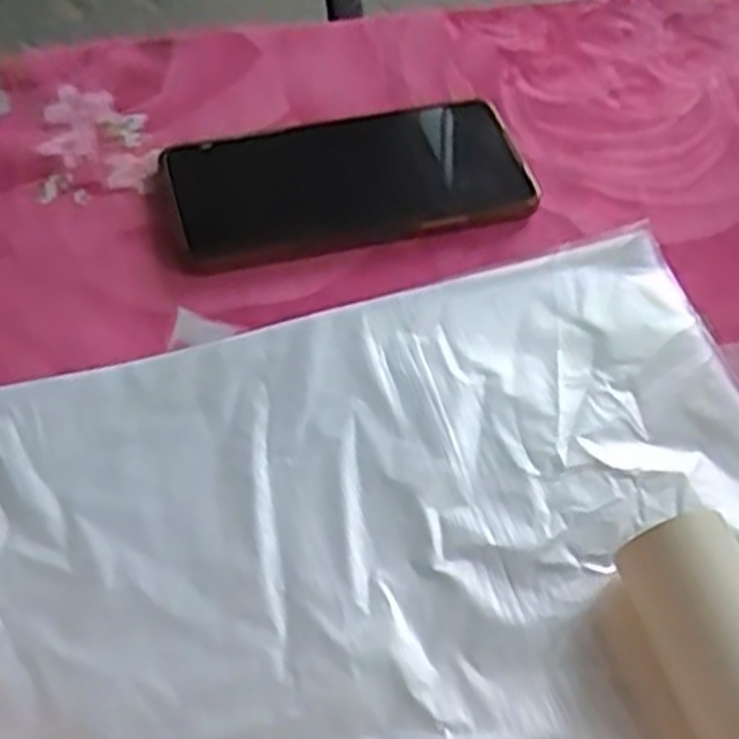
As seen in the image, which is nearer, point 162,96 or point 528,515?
point 528,515

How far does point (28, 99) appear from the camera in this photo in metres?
0.485

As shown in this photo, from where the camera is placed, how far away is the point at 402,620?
1.085 feet

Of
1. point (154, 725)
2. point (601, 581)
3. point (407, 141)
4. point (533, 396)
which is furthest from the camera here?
point (407, 141)

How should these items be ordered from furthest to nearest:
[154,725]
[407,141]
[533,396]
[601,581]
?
[407,141], [533,396], [601,581], [154,725]

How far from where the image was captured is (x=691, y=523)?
1.049 feet

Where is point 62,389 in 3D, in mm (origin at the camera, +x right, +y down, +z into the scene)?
(-119, 8, 379)

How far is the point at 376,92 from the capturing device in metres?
0.489

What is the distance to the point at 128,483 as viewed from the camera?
0.358 meters

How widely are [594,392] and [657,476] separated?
4.2cm

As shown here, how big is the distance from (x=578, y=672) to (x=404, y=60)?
0.324 metres

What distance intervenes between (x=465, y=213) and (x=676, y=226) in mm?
98

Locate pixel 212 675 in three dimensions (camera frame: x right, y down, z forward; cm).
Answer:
(-5.2, 10.1, 31.8)

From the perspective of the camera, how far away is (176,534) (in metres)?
0.347

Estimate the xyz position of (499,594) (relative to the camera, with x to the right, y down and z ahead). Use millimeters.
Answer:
(45, 79, 338)

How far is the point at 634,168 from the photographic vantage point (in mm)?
474

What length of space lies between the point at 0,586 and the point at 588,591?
20.4 cm

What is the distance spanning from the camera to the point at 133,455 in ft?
1.196

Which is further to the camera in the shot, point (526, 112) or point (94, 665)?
point (526, 112)

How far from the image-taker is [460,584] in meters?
0.339

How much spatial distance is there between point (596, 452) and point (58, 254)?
238 millimetres

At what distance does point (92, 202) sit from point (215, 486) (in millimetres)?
161

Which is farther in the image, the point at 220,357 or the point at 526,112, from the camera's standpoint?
the point at 526,112
